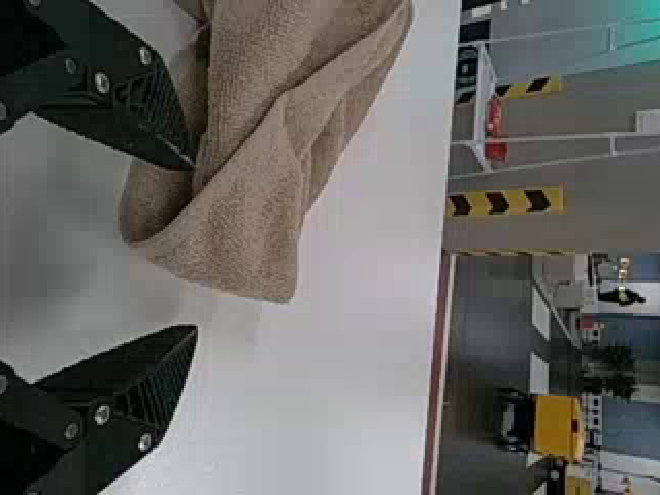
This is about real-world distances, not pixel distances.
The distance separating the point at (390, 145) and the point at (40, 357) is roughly 0.36 meters.
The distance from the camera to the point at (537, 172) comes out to 2.06 meters.
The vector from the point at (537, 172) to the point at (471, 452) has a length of 2.47 meters.
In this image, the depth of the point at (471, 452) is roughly 3.51 meters.
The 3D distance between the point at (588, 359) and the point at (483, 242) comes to 12.65 meters.
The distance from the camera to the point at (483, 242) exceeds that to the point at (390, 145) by 2.20 meters.
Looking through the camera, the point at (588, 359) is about 12.80 meters away.
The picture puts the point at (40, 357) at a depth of 0.20 meters.
